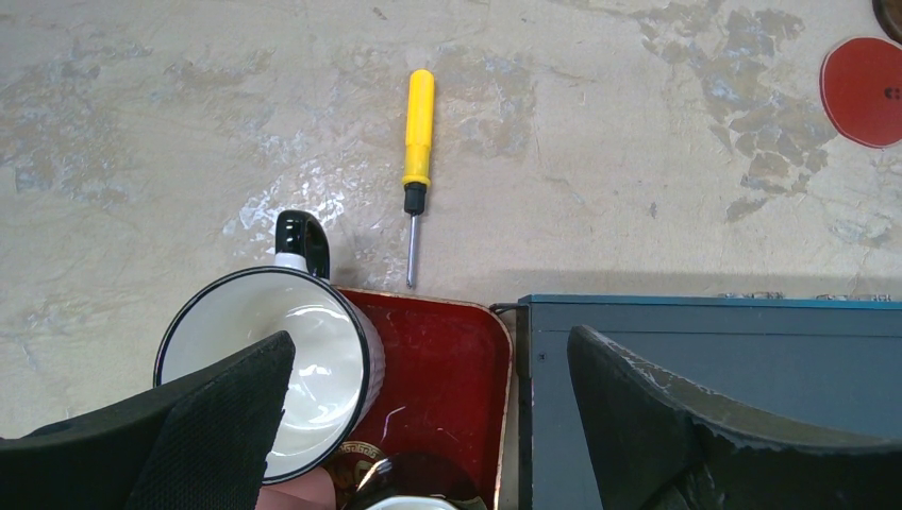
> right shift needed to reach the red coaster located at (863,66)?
Yes
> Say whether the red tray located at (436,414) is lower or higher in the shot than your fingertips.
Lower
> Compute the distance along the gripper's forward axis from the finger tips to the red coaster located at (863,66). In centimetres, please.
25.3
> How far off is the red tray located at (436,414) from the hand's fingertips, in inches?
6.0
